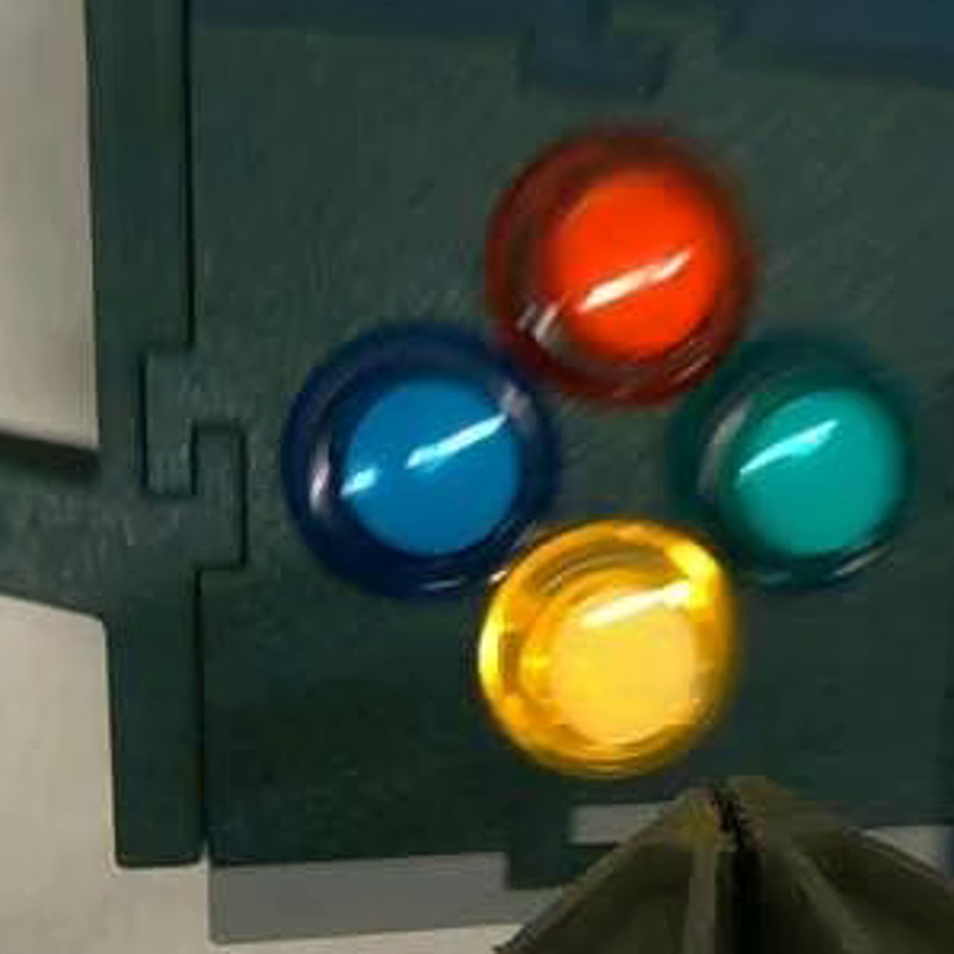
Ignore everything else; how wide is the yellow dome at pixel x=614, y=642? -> approximately 3.3 centimeters
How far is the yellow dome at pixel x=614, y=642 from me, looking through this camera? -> approximately 17.0 centimeters
